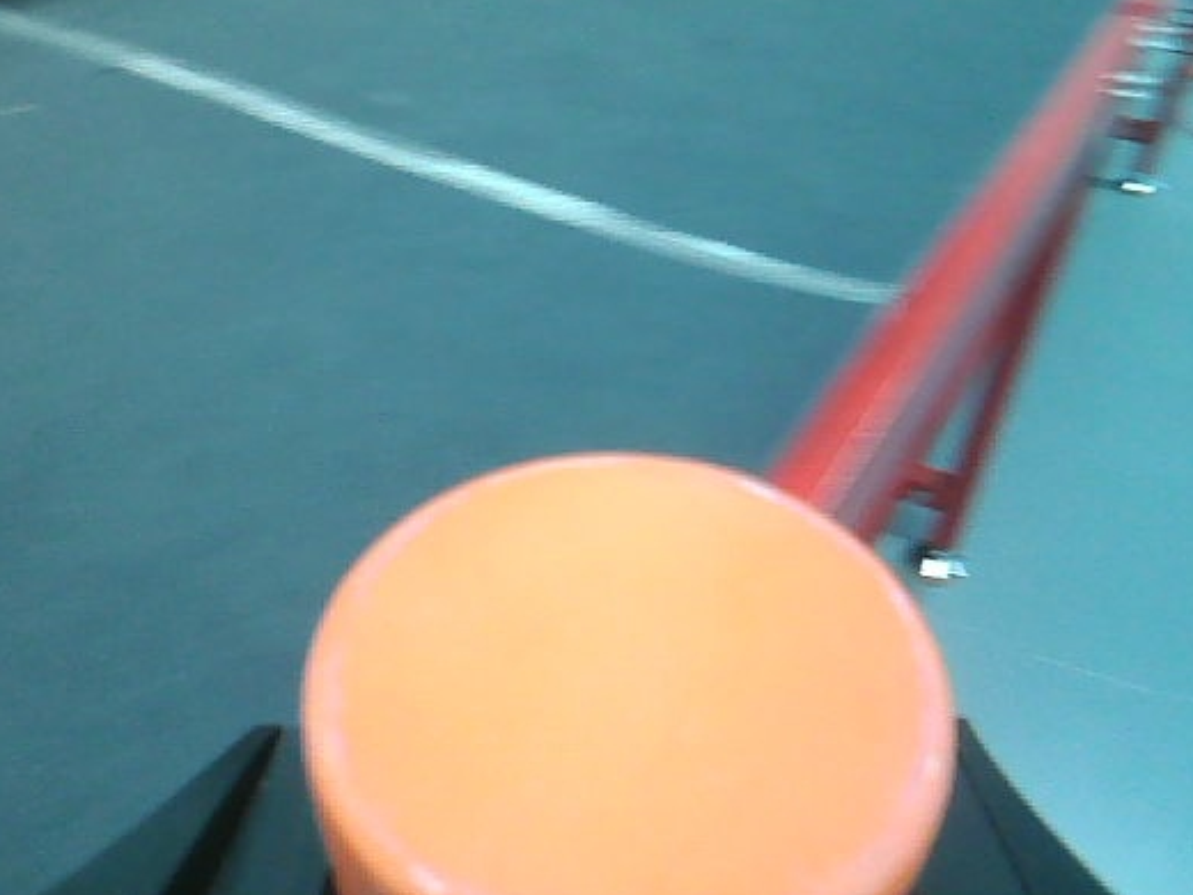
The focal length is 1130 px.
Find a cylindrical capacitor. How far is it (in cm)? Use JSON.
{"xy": [632, 705], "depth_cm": 8.7}
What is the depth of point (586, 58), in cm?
92.4
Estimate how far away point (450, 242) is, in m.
0.71
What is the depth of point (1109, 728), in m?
1.33
